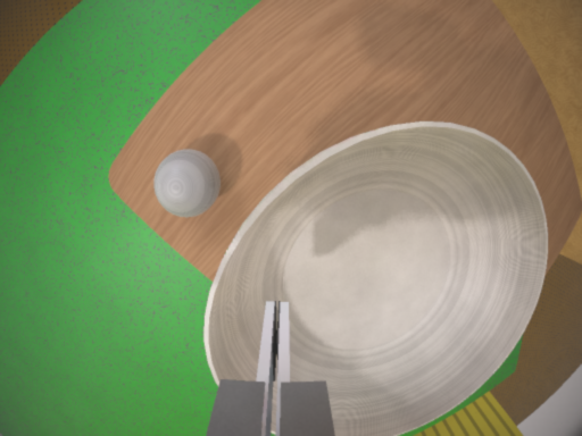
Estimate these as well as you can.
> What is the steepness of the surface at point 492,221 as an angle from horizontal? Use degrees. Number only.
59
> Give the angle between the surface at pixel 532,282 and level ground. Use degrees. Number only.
88
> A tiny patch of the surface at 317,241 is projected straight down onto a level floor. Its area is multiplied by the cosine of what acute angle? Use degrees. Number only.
0
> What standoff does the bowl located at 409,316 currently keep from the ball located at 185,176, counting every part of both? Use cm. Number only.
2.9
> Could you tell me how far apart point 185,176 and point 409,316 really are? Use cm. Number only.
20.2
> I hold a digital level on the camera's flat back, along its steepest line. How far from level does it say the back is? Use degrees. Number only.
15
